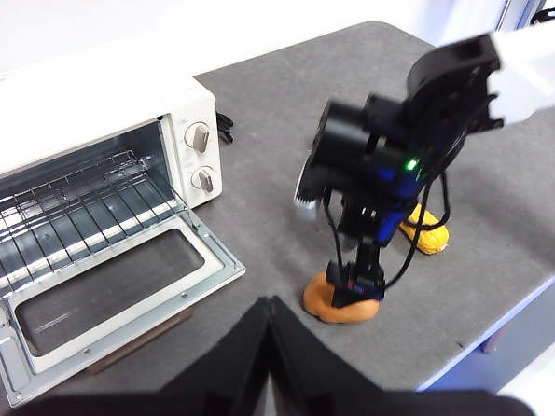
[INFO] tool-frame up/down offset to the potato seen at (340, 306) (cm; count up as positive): -20.4
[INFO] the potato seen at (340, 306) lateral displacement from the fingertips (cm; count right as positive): 8.8
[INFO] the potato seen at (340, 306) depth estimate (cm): 51.7
